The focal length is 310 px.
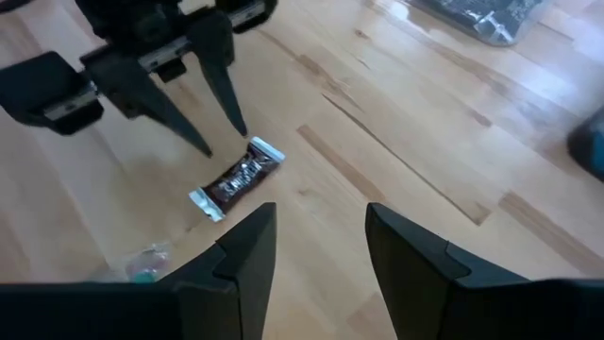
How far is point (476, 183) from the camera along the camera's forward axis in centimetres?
23.9

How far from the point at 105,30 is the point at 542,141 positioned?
0.337 metres

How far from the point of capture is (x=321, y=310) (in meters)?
0.204

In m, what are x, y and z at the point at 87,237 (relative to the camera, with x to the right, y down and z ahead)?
(-0.162, 0.052, 0.231)

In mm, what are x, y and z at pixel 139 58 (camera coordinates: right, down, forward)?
(-107, -73, 203)

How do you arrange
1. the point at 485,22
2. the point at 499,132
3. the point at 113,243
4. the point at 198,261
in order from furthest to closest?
the point at 485,22
the point at 499,132
the point at 113,243
the point at 198,261

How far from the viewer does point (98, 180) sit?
25.2 centimetres

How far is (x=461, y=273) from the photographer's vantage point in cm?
6.0

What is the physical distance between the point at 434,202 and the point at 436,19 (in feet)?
0.686

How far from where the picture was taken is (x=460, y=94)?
278 millimetres

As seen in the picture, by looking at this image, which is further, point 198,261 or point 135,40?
point 135,40

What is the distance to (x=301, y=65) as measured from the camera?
301 millimetres

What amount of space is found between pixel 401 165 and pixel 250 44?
0.195 metres

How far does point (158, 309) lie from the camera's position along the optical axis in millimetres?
35

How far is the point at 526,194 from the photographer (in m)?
0.234

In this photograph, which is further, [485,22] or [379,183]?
[485,22]

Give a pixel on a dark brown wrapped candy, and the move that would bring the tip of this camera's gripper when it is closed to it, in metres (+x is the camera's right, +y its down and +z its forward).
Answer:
(236,177), offset (-0.062, -0.012, 0.136)

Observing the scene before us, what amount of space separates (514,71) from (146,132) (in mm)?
346
